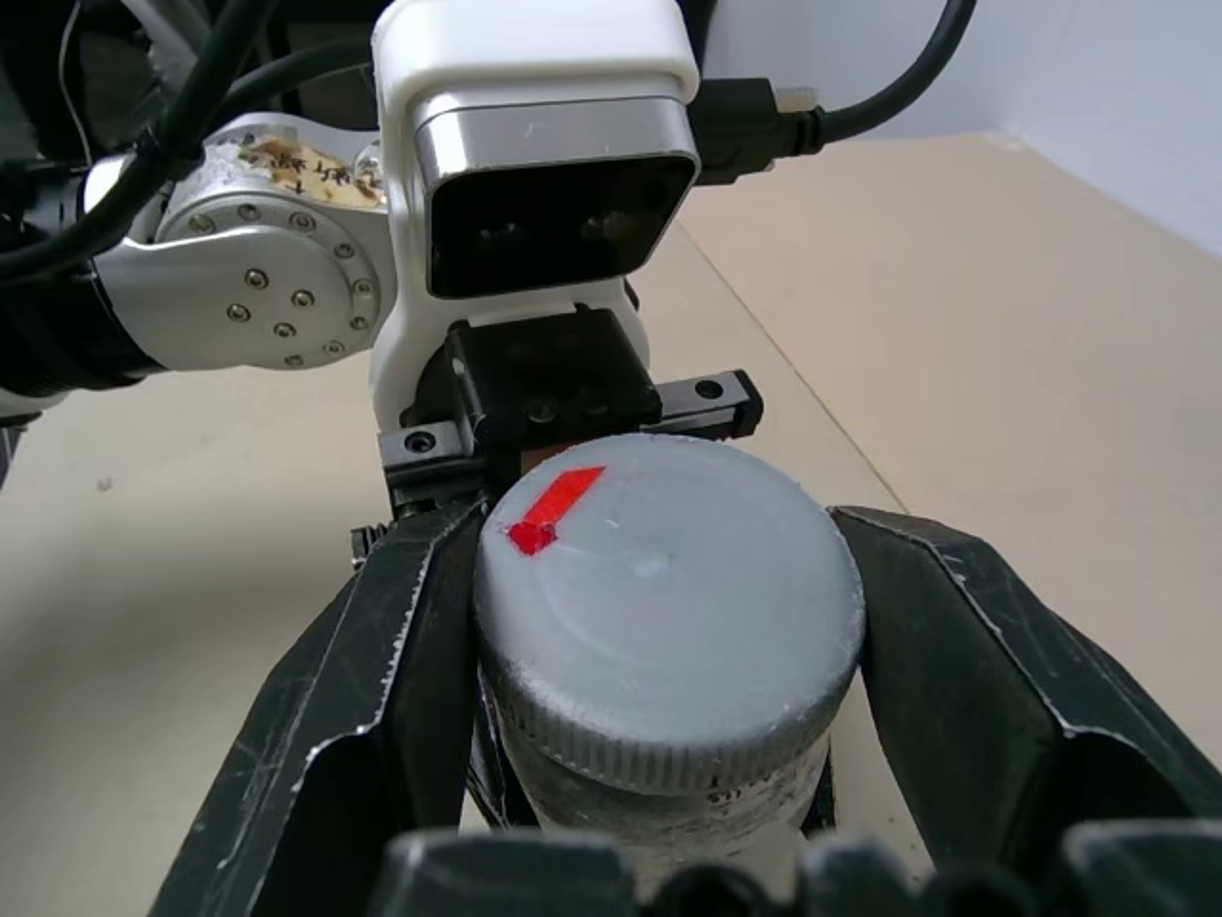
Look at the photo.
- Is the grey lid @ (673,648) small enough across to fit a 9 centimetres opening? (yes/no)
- yes
